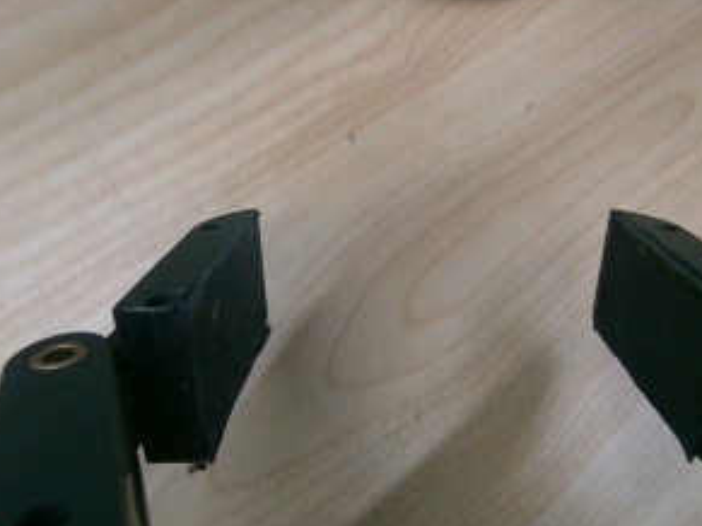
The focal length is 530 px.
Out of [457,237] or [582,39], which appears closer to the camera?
[457,237]

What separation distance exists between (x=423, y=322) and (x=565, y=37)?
98 millimetres

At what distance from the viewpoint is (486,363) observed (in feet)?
0.369

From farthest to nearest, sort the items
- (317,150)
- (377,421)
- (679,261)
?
(317,150)
(377,421)
(679,261)

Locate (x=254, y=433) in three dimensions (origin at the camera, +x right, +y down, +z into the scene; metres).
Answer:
(-0.019, 0.034, 0.108)

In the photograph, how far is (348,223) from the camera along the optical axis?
126 millimetres

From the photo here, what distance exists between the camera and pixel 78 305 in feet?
0.391

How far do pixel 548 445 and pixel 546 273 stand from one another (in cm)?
3.9

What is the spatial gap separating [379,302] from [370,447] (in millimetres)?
31

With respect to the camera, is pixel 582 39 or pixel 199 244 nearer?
pixel 199 244

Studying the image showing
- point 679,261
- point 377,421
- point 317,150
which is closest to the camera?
point 679,261

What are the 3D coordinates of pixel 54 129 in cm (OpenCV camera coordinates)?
(-7.4, -3.4, 13.7)

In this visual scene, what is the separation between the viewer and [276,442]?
0.107 meters

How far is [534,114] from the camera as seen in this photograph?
138 mm

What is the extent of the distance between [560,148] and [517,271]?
0.038 m

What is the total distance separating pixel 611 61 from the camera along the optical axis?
0.476ft

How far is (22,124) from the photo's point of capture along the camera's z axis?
13.8 cm

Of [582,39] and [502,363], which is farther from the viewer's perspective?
[582,39]

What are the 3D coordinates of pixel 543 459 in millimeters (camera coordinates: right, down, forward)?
(40, 40, 104)

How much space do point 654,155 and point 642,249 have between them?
0.064m

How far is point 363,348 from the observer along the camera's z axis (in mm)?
114

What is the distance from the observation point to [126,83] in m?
0.142

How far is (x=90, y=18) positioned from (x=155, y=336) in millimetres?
121
